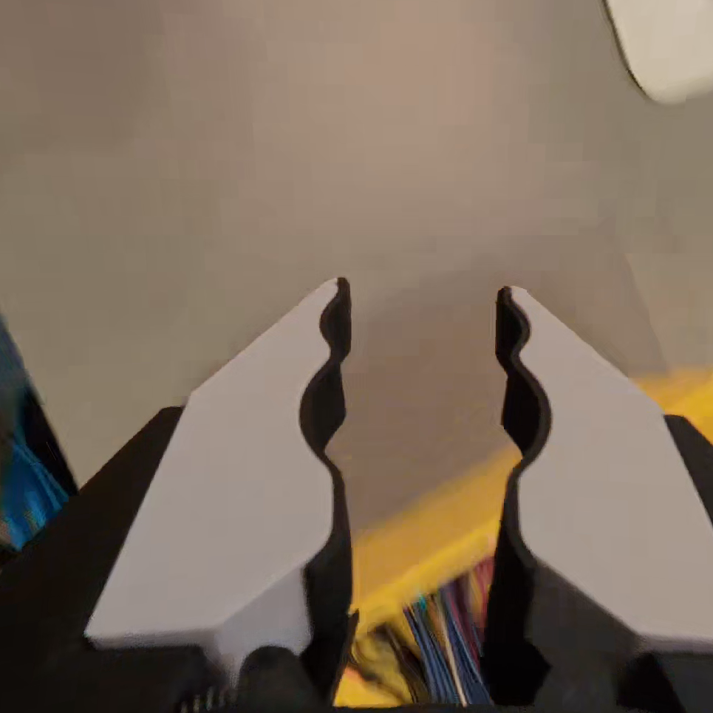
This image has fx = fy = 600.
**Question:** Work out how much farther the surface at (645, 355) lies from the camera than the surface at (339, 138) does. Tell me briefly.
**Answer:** Around 5.7 cm deeper.

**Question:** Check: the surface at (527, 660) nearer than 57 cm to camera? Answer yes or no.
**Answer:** Yes.

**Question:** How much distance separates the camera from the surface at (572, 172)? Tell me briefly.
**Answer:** Around 38.7 cm.

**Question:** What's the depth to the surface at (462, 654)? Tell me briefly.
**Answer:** The camera is 33.9 cm from the surface at (462, 654).

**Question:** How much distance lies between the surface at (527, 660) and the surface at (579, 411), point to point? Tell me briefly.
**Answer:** They're about 28.4 cm apart.

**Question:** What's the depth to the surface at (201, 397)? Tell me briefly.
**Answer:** It's about 9.9 cm away.

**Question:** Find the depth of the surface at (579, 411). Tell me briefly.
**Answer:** About 9.0 cm.

